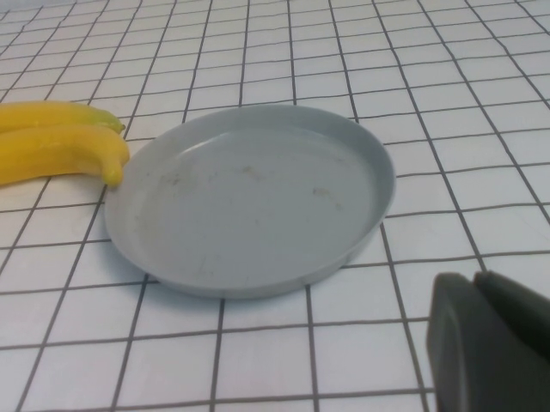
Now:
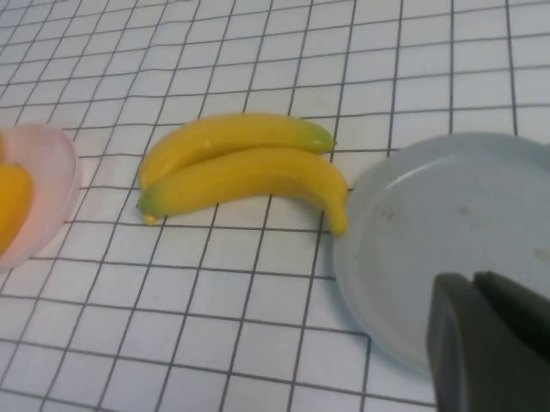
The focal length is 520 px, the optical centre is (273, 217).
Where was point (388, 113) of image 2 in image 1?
[182, 111]
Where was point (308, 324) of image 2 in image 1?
[71, 285]
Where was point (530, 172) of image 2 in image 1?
[307, 138]
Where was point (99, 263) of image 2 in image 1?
out of view
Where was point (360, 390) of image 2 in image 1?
[127, 335]
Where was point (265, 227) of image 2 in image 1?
[36, 207]
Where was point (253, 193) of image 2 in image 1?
[28, 177]
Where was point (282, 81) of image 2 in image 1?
[79, 96]
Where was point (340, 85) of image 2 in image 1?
[138, 95]
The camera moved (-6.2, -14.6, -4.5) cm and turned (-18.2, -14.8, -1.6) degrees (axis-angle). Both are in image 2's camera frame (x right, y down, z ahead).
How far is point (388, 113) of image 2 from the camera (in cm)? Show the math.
Same point in image 1: (182, 111)
Lens distortion: small
Corrected for the turn = (182, 111) rotated by (18.2, 14.8, 1.6) degrees = (321, -79)
Shift in y = -79 - 113 = -192 px
Pixels from centre = -79 - 217 = -296 px
Depth = (focal length * move down - pixels from centre * move ahead) / shift = (520 * (-14.6) - (-296) * (-4.5)) / (-192) = (-7592 - 1332) / (-192) = -8924 / (-192) = 46.5 cm
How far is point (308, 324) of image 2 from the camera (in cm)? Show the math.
Same point in image 1: (71, 285)
Lens distortion: small
Corrected for the turn = (71, 285) rotated by (18.2, 14.8, 1.6) degrees = (215, 115)
Shift in y = 115 - 324 = -209 px
Pixels from centre = 115 - 217 = -102 px
Depth = (focal length * move down - pixels from centre * move ahead) / shift = (520 * (-14.6) - (-102) * (-4.5)) / (-209) = (-7592 - 459) / (-209) = -8051 / (-209) = 38.5 cm
